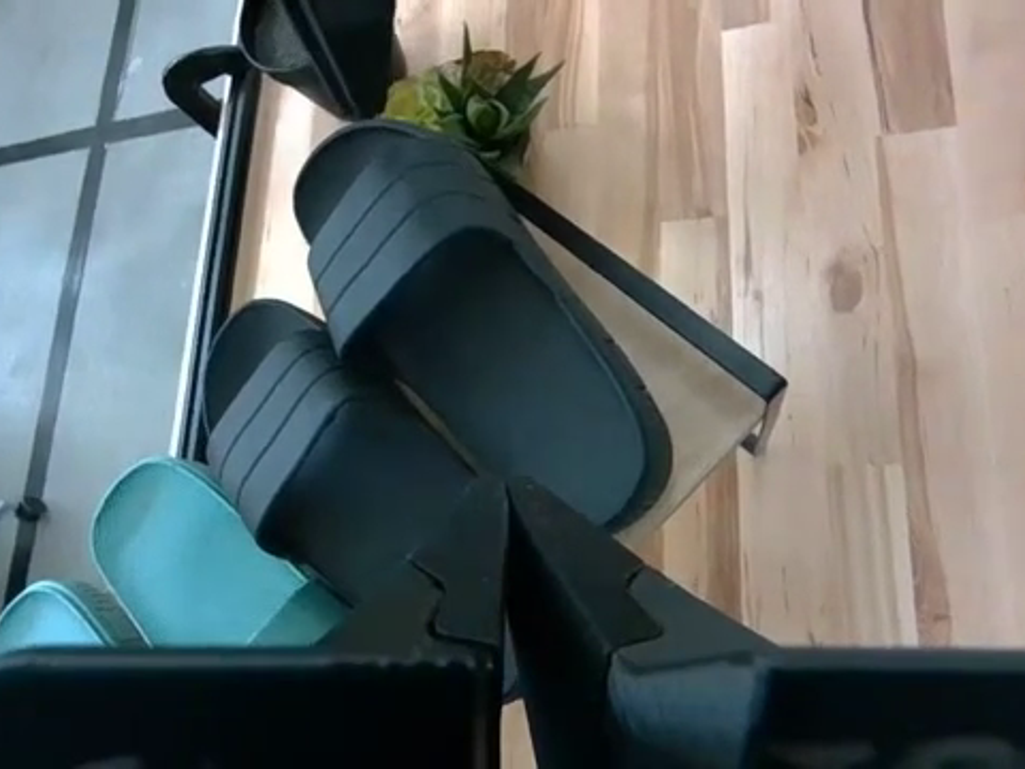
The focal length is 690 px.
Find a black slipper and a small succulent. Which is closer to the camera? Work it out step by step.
Black slipper: pixel (511, 312), depth ≈ 27.1 cm
Small succulent: pixel (472, 99), depth ≈ 44.5 cm
Depths: 27.1 < 44.5
Closer: black slipper
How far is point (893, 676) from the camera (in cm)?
3.4
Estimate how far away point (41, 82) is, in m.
2.369
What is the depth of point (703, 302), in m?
0.459
